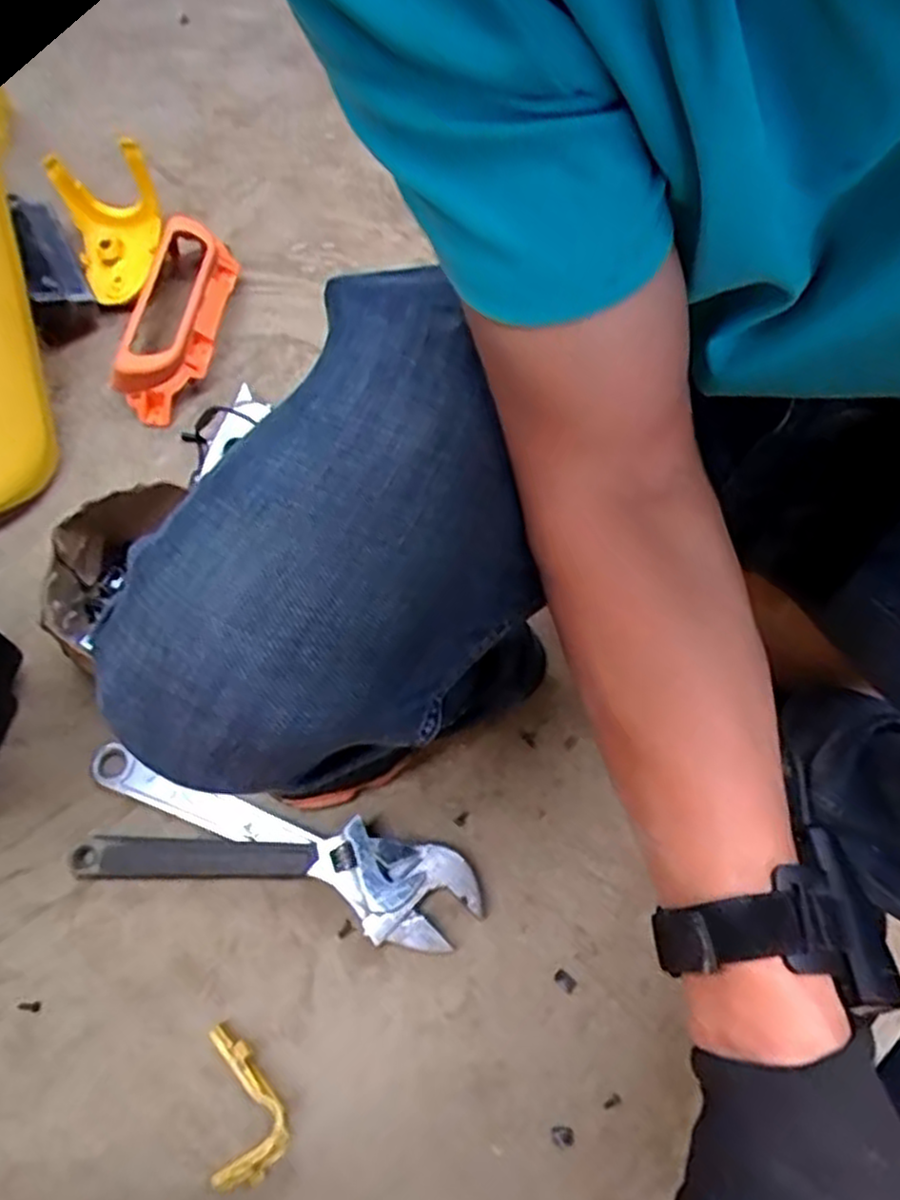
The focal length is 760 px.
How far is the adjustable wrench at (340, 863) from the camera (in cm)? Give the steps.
Opposite edges: (125, 836), (482, 916)
Real size across the line of sight ≈ 30.6 cm
Size in pixels = sqrt((482 - 125)^2 + (916 - 836)^2) = 366 px
Depth = focal length * real size / size in pixels = 760 * 30.6 / 366 = 63.5 cm
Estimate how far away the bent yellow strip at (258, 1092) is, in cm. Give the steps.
Opposite edges: (227, 1024), (228, 1192)
Real size across the line of sight ≈ 12.7 cm
Size in pixels = sqrt((228 - 227)^2 + (1192 - 1024)^2) = 168 px
Depth = focal length * real size / size in pixels = 760 * 12.7 / 168 = 57.5 cm
